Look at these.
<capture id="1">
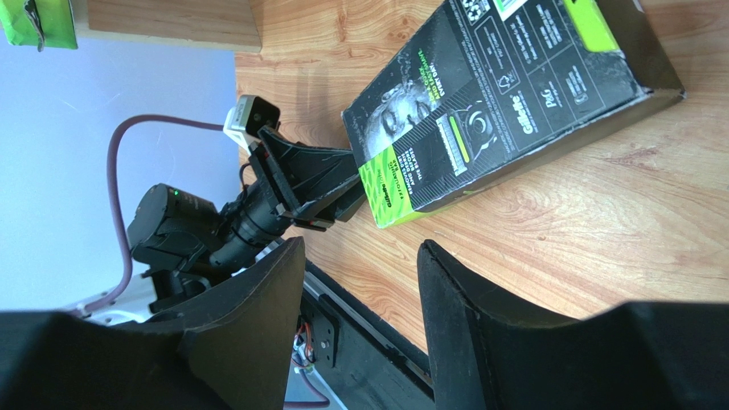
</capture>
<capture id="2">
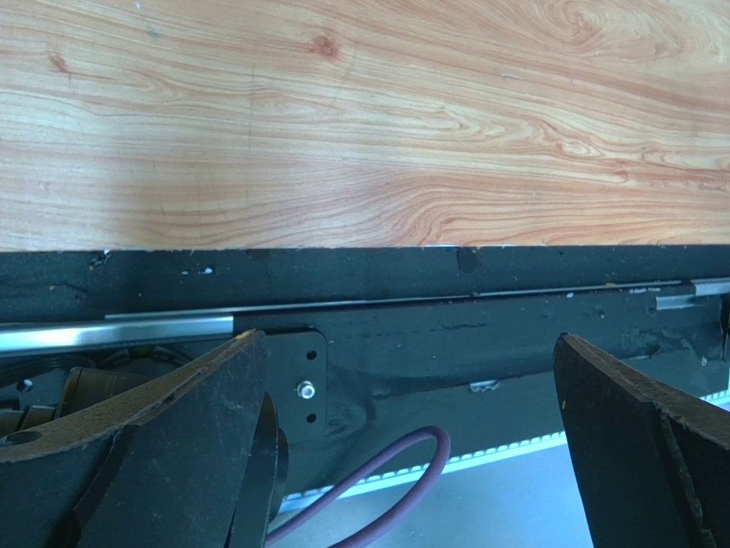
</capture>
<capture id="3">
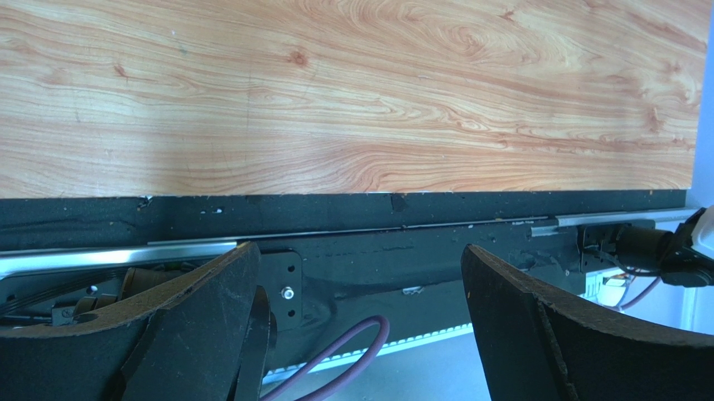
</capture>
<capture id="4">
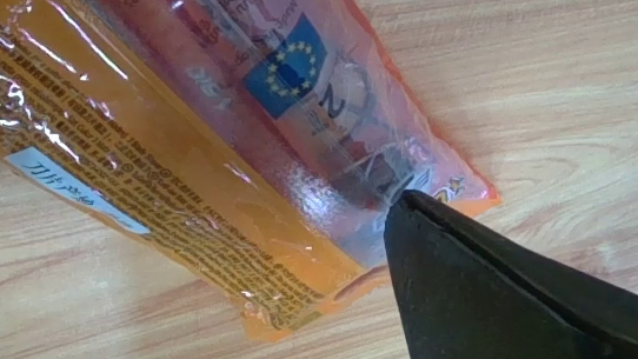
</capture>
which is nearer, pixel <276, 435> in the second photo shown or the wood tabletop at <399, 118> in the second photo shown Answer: pixel <276, 435> in the second photo shown
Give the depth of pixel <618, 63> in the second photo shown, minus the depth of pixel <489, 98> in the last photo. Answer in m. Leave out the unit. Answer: 0.190
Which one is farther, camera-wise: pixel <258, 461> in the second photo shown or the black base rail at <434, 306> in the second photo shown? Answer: black base rail at <434, 306> in the second photo shown
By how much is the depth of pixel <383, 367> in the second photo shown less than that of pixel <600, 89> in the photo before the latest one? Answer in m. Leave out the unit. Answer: 0.171
